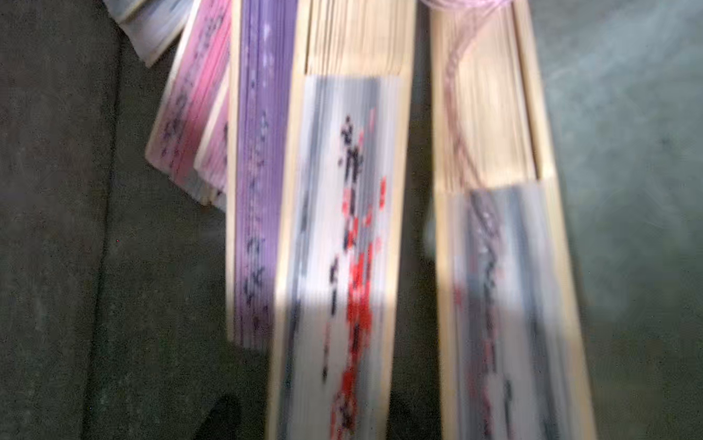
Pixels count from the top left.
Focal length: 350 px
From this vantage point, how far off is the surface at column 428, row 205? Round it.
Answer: 10 cm
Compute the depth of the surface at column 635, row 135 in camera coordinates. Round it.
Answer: 9 cm
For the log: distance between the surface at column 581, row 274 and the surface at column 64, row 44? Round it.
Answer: 17 cm
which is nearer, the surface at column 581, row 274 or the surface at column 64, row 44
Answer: The surface at column 581, row 274
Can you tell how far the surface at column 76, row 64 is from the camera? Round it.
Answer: 11 cm
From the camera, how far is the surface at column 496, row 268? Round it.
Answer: 9 cm
